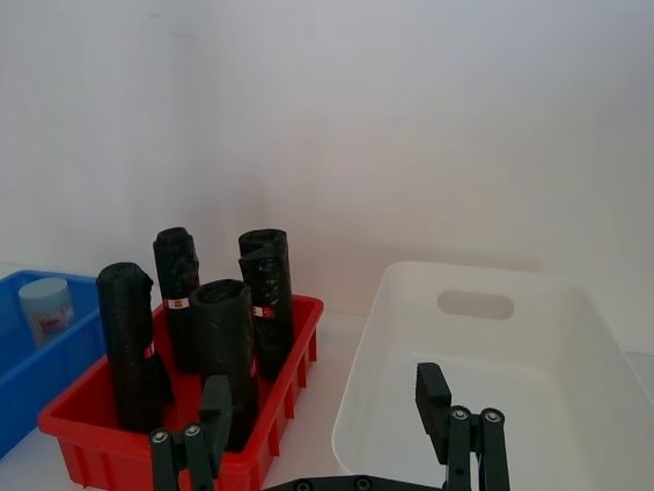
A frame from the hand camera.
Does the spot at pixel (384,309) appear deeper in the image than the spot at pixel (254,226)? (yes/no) no
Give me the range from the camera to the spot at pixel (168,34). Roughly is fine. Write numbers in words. fifty-four centimetres
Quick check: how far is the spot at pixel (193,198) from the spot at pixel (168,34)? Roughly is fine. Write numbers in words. twenty-one centimetres
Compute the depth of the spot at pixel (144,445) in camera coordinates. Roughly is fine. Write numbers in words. thirty-two centimetres
